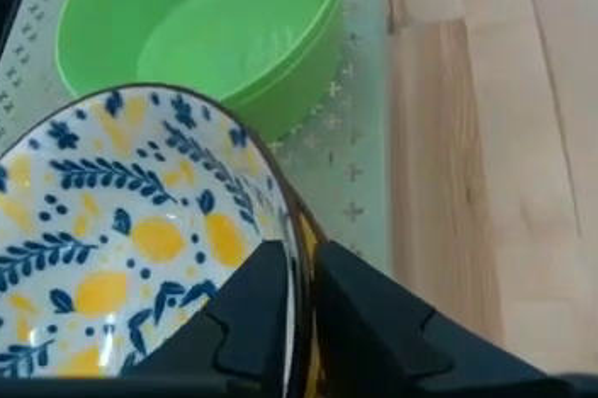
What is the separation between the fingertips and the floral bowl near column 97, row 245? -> 3.0in
